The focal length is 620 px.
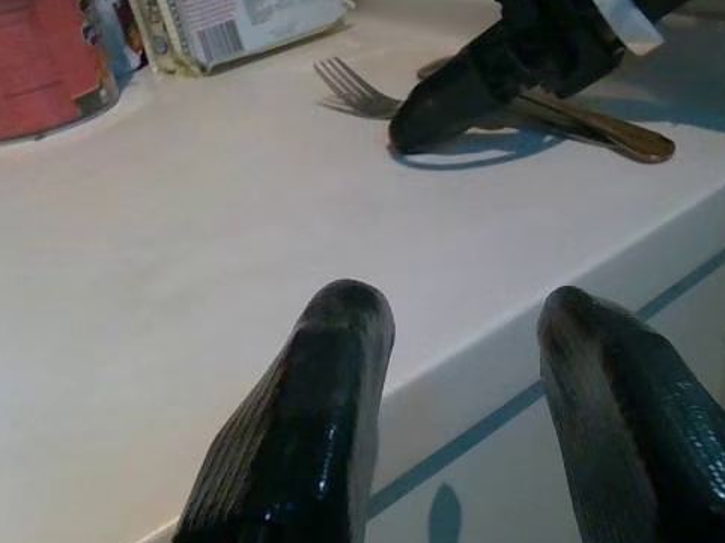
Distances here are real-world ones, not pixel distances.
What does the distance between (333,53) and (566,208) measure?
27.7 cm

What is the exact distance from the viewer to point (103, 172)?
33.1cm

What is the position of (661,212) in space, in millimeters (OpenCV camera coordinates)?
(109, -21, 214)

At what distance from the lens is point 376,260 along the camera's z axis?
0.715 ft

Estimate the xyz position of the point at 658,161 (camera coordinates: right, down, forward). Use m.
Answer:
(0.121, -0.045, 0.241)

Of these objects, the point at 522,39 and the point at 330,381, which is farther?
the point at 522,39

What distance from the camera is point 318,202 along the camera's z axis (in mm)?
262

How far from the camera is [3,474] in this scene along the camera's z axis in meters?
0.166

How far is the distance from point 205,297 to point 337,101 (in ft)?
0.605

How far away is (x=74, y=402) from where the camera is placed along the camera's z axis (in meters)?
0.184

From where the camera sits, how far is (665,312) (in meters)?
0.272

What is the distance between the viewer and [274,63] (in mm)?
448

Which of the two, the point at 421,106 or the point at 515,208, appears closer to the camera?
the point at 515,208

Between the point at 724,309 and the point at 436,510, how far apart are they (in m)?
0.195

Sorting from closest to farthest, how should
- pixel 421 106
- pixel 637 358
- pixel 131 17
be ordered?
pixel 637 358
pixel 421 106
pixel 131 17

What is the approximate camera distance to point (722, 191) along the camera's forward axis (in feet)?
0.732

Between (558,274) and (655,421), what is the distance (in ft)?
0.449

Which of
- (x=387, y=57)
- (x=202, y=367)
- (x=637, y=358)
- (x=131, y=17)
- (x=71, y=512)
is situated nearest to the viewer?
(x=637, y=358)

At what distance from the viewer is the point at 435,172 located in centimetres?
26.6

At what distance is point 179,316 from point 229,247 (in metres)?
0.042

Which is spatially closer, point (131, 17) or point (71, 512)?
point (71, 512)

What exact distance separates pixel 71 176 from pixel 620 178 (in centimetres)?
27.2

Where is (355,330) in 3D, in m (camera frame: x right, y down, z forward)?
(-0.001, 0.008, 0.086)
